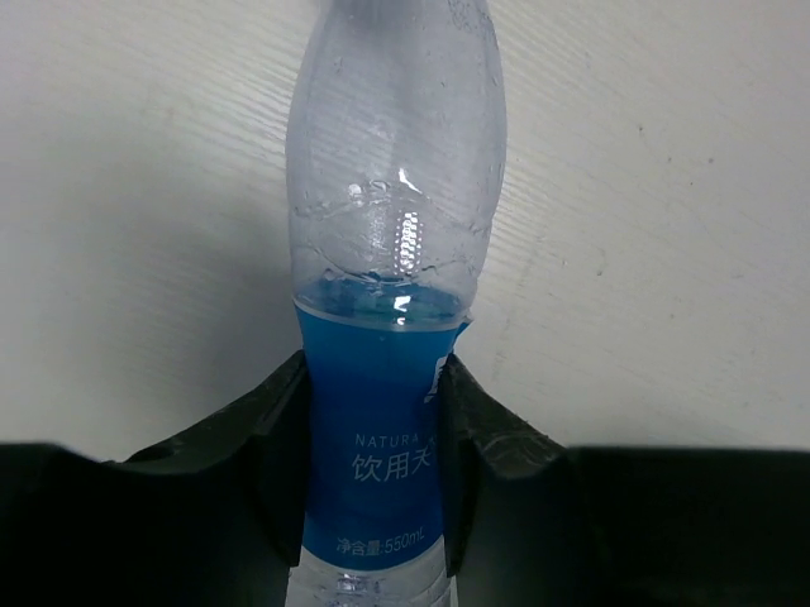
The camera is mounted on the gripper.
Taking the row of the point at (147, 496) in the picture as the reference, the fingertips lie above it.
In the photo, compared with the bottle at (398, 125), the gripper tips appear lower.
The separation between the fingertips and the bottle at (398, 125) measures 0.08 meters.
